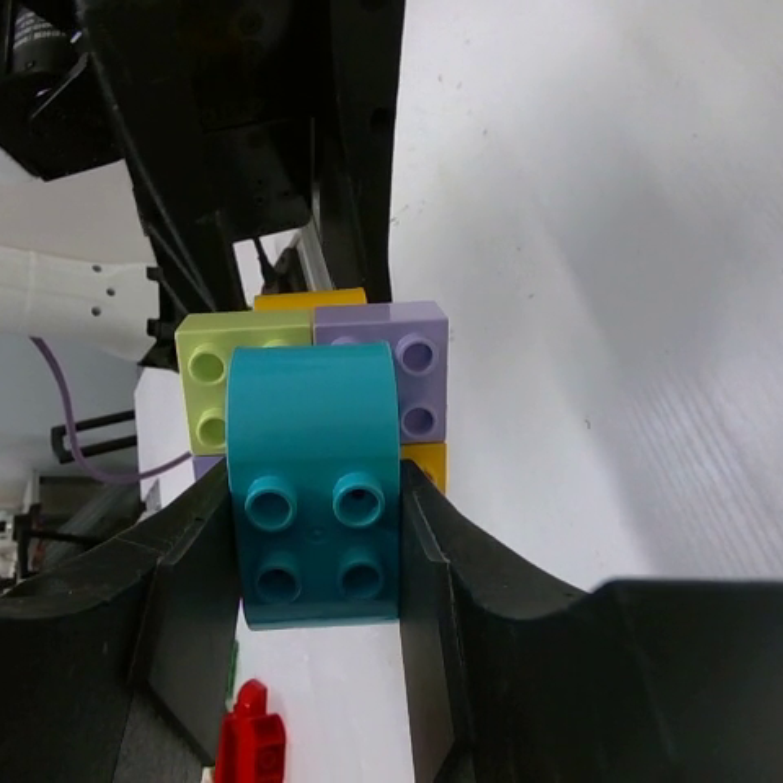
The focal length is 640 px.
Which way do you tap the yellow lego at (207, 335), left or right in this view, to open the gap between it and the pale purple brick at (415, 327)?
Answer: left
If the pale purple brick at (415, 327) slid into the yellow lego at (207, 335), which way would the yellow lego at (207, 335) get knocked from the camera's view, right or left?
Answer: left
